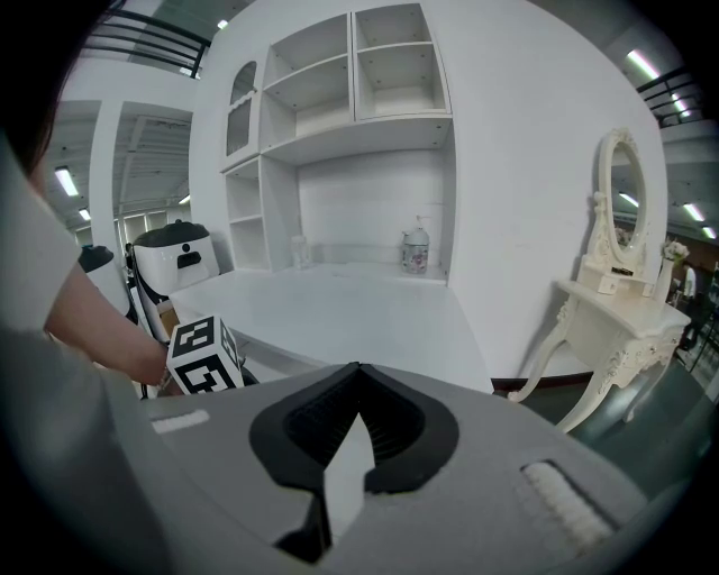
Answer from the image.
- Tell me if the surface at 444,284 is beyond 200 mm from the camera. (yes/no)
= Yes
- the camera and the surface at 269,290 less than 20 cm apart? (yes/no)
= No
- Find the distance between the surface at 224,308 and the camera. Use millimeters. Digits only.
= 400
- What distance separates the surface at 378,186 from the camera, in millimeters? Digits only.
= 650
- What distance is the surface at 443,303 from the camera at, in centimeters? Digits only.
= 40.0
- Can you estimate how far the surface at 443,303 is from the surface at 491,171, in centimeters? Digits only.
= 56.7
